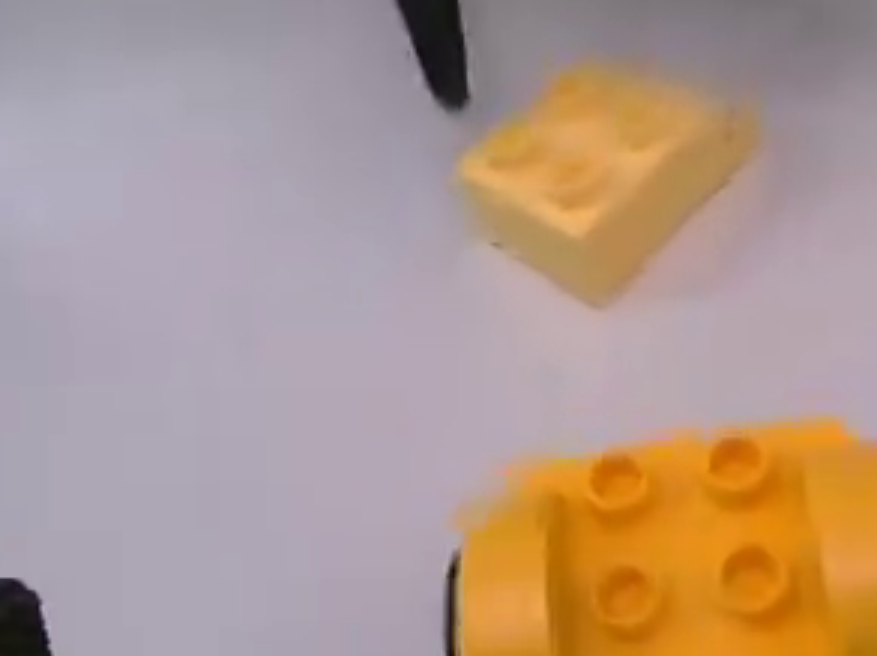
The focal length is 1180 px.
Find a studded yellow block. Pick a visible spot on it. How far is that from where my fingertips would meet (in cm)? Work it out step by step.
Where the fingertips would meet: at (613, 639), depth ≈ 9.5 cm
Studded yellow block: at (597, 172), depth ≈ 20.2 cm
Forward = object depth − fingertip depth = 20.2 − 9.5 = 10.7 cm
Right of the fingertips ≈ -0.2 cm
Down from the fingertips ≈ -4.1 cm
Total distance = √(forward² + right² + down²) = √(10.7² + (-0.2)² + (-4.1)²) = 11.5 cm
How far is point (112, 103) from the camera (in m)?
0.28
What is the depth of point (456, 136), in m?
0.24
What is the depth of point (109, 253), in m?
0.24
